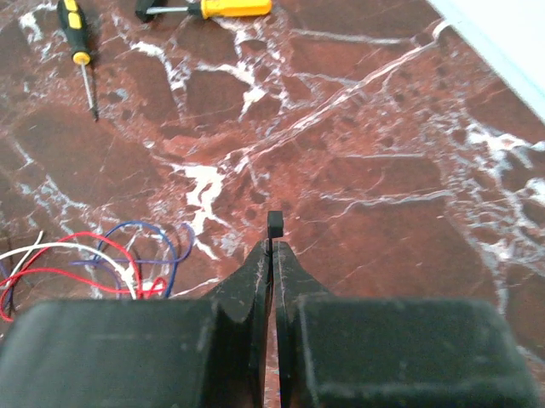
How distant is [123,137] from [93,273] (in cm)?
12.5

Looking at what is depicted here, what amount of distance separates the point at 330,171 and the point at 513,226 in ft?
0.475

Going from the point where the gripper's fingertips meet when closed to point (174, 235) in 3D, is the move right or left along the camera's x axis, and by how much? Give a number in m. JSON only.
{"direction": "left", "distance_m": 0.073}

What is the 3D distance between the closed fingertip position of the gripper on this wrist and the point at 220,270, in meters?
0.112

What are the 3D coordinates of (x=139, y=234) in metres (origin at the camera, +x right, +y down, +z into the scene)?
(-0.108, 0.022, 0.266)

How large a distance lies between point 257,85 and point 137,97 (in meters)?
0.117

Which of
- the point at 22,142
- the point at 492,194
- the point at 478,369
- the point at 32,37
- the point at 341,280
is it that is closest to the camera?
the point at 478,369

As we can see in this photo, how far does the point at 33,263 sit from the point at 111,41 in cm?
24.2

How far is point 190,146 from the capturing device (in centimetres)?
29.6

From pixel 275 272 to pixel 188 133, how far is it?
0.754 ft

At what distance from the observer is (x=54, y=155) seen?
0.985 ft

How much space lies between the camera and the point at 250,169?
284 mm

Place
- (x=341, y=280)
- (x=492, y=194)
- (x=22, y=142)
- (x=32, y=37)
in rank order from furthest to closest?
(x=32, y=37), (x=22, y=142), (x=492, y=194), (x=341, y=280)

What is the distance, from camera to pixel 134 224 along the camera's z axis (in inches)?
10.60

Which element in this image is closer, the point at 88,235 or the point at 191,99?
the point at 88,235

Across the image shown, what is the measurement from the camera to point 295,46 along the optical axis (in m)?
0.337

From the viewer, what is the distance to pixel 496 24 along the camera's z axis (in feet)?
1.064

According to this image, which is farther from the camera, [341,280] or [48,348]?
[341,280]

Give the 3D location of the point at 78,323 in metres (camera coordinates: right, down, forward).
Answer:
(-0.019, 0.012, 0.033)

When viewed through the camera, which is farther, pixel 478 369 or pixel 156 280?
pixel 156 280

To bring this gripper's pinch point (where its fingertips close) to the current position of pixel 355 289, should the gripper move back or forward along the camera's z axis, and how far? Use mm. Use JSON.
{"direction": "forward", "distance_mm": 91}

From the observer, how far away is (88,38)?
0.355m

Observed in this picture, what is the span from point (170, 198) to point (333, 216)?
0.134 metres

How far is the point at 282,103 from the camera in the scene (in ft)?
1.016

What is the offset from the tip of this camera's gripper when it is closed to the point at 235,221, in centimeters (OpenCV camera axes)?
(-2.6, -0.6, 11.7)

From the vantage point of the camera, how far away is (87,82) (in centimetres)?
32.5

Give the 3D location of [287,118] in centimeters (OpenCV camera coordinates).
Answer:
(1.1, -8.0, 30.2)
